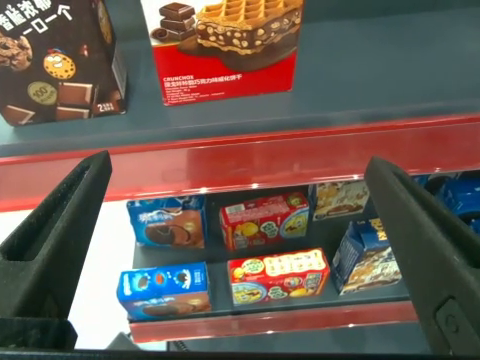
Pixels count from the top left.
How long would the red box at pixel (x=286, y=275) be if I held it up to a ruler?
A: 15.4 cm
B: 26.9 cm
A
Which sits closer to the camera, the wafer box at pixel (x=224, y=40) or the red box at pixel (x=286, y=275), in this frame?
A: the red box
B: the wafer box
B
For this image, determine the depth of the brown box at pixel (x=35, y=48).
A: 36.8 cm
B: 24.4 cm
B
